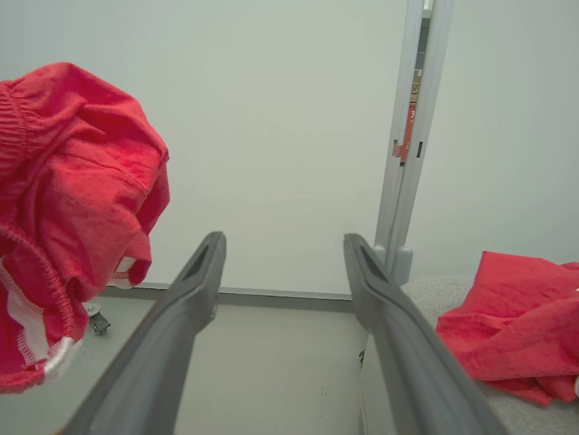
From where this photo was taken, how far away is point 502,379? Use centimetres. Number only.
27.2
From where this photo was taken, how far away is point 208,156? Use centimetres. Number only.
69.5
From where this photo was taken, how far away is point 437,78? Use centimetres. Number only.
61.6
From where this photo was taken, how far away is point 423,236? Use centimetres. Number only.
75.2
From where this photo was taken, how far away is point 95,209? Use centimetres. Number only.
16.0
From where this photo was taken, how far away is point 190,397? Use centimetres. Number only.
60.9
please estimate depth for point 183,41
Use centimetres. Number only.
60.0
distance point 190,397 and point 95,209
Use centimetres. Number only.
59.9
